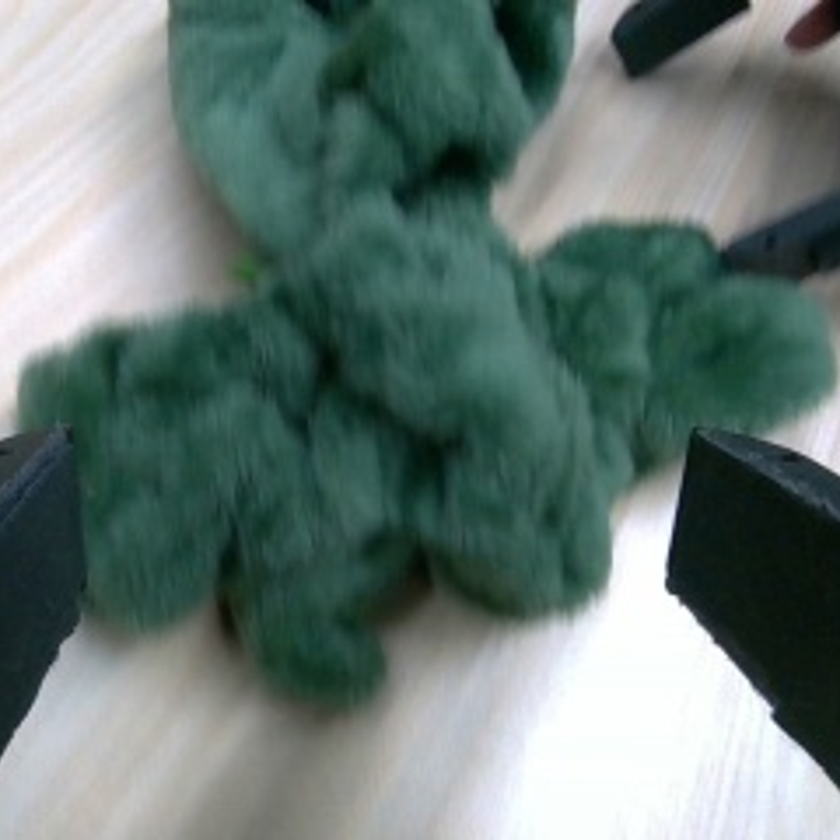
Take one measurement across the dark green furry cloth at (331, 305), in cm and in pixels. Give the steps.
Physical size ≈ 14.3 cm
Endpoints: (180, 122), (577, 602)
Apparent size = √((577 − 180)² + (602 − 122)²) = 623 px
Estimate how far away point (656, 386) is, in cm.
17.1
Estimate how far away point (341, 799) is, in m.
0.144
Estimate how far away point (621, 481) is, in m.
0.162
